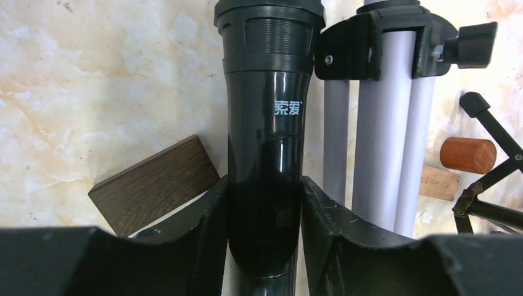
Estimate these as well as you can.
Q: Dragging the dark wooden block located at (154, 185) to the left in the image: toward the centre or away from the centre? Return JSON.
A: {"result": "away from the centre"}
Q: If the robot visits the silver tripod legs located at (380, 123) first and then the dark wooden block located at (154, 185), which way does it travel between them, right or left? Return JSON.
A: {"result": "left"}
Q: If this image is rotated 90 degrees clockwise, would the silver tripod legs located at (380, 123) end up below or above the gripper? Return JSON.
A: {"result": "below"}
